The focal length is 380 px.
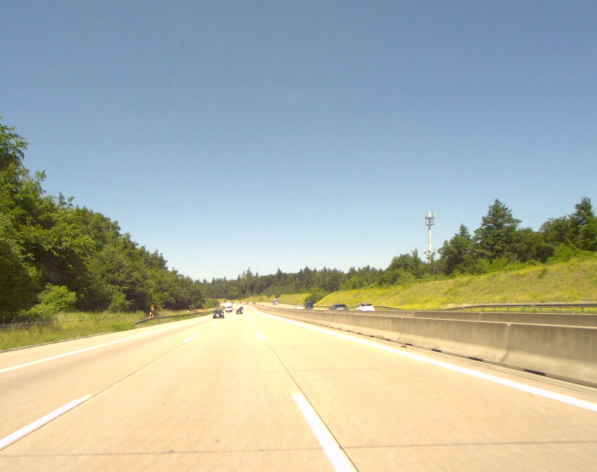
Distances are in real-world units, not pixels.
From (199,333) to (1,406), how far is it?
18698mm

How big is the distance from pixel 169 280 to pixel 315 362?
220 ft

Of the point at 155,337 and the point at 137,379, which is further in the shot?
the point at 155,337

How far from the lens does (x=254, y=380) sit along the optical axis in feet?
27.2

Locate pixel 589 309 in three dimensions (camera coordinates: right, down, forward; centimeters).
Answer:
(2111, 578, 3130)

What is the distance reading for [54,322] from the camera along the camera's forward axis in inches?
940

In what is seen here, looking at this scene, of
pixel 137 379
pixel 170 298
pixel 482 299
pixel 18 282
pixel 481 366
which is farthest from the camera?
pixel 170 298

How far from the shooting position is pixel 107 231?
69665mm

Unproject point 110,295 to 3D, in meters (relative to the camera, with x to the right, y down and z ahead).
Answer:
(-23.01, 6.94, 43.00)

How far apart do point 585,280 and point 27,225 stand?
55064mm

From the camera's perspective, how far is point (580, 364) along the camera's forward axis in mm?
7442

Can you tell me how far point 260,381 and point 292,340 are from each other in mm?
9693

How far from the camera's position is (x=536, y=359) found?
8432 millimetres

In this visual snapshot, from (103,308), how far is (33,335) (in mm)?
23553

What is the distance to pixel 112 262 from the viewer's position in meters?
45.5

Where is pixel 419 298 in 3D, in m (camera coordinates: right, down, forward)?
(20.90, 11.72, 71.20)

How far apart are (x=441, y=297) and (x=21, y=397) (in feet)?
212

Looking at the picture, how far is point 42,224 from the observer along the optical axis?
1504 inches

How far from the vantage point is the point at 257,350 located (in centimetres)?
1410

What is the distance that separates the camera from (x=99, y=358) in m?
12.3

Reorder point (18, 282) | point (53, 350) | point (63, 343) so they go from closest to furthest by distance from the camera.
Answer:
point (53, 350) → point (63, 343) → point (18, 282)

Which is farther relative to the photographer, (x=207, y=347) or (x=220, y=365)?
(x=207, y=347)

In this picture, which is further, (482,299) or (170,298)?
(170,298)
